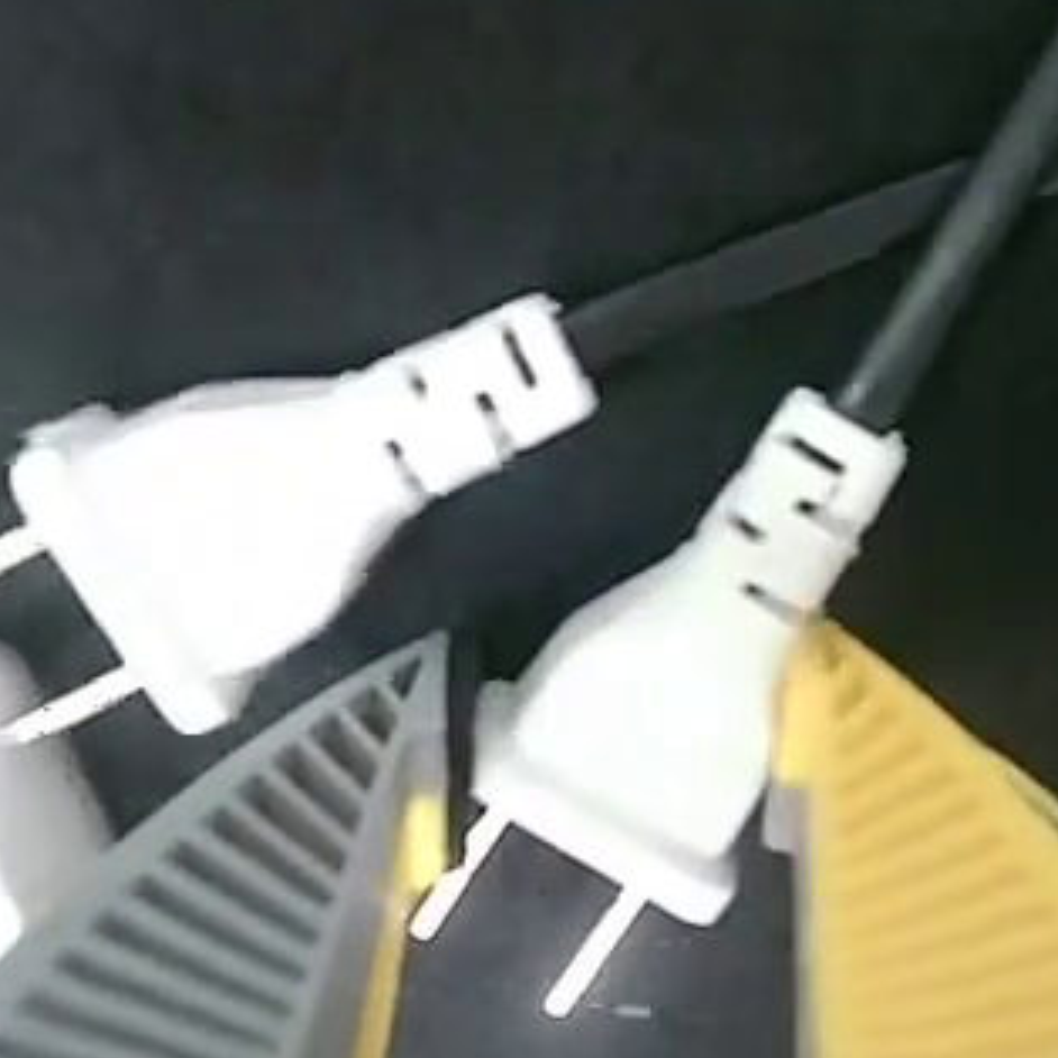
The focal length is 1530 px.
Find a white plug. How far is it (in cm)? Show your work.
Location: (628, 749)
Edges: (543, 648), (772, 738)
Apparent span = √((772 − 543)² + (738 − 648)²) = 246 px
Physical span ≈ 1.8 cm
Depth = focal length × physical span ÷ apparent span = 1530 × 1.8 ÷ 246 = 11.2 cm
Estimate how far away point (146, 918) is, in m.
0.093
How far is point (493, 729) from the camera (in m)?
0.116
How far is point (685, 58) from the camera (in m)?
0.108
